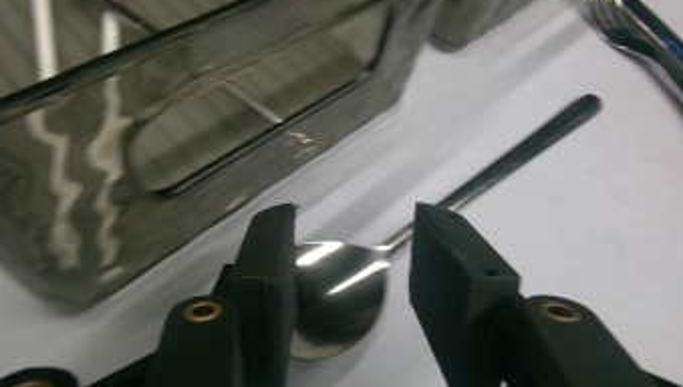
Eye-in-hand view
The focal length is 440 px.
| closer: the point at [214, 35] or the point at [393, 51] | the point at [214, 35] |
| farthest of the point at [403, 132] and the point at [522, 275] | the point at [403, 132] |
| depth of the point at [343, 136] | 16.8 cm |
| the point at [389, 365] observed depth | 12.9 cm |
